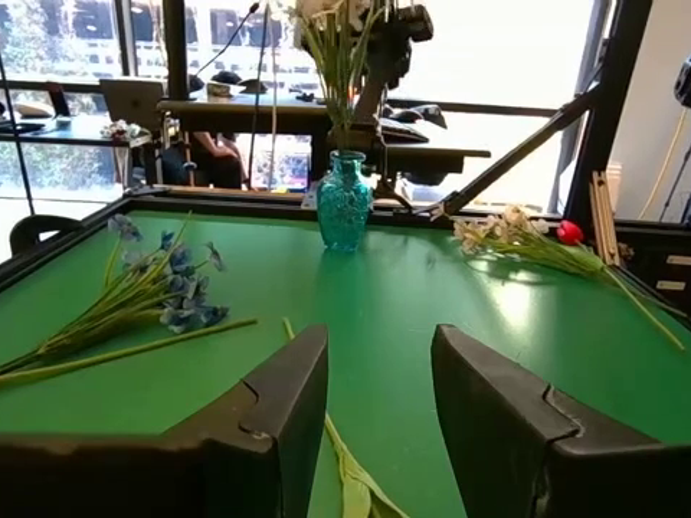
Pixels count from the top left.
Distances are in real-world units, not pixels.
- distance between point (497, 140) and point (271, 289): 334 cm
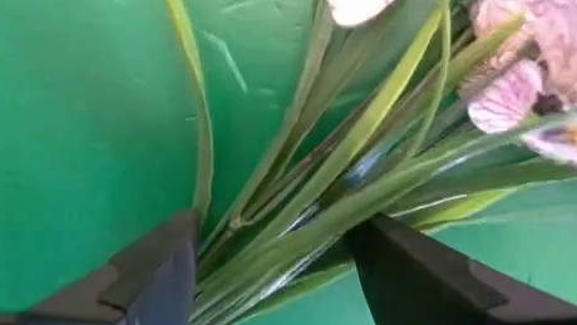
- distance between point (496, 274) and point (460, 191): 5 cm
